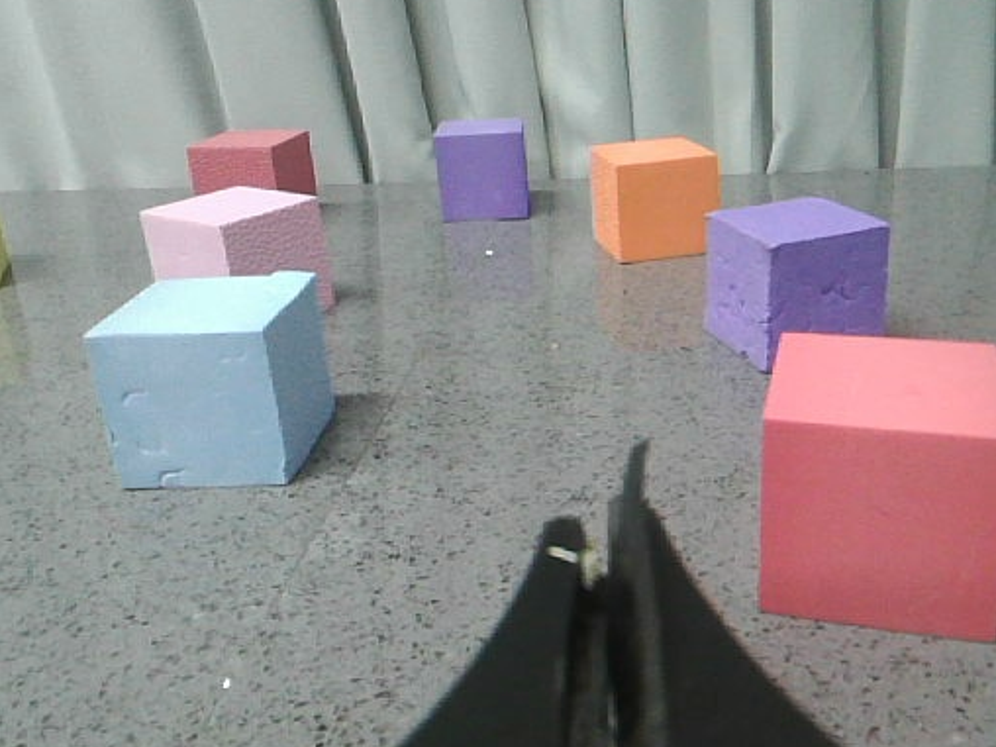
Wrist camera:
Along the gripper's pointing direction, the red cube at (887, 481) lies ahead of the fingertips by 11.5cm.
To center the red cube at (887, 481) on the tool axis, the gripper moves 7.1cm right and 5.1cm down.
